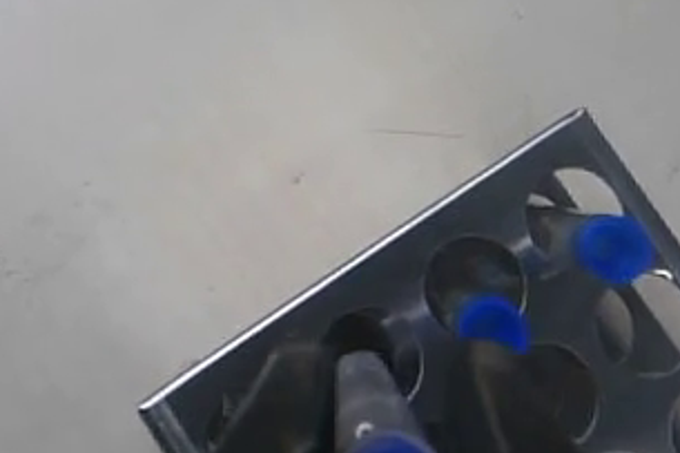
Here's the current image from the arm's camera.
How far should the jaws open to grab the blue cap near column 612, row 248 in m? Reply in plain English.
The span of the blue cap near column 612, row 248 from edge to edge is 0.011 m.

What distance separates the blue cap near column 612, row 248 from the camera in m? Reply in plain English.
From where the picture was taken, the blue cap near column 612, row 248 is about 0.188 m away.

